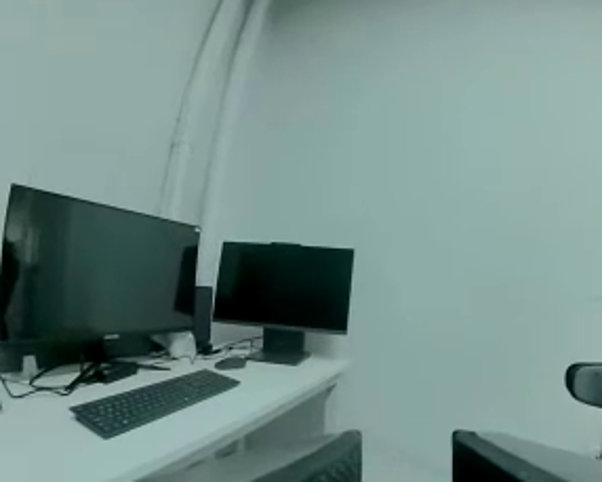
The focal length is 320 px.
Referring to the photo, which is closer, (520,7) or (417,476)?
(417,476)

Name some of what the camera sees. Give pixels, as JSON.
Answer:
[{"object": "monitor", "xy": [97, 274]}]

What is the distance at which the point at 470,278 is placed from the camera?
3.724 ft

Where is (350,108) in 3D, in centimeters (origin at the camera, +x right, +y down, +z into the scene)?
(21.6, -65.5, 152.3)

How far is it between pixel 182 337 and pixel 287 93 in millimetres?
1310

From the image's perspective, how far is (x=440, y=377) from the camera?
111.8 cm

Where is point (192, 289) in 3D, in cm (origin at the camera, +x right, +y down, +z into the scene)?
(-38.7, 16.4, 115.4)

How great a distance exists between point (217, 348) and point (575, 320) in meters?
1.480

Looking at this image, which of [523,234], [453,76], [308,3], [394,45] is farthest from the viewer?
[308,3]

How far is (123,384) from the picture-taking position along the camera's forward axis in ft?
2.647

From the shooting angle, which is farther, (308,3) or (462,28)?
(308,3)

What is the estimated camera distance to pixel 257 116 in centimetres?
176.4

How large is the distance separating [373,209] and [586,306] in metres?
1.000

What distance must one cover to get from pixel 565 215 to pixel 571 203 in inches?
2.55

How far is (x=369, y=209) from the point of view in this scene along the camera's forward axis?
54.55 inches

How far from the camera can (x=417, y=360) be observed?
3.854 feet

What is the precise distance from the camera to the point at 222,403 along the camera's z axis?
72.6 cm

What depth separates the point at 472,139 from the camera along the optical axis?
4.025 ft
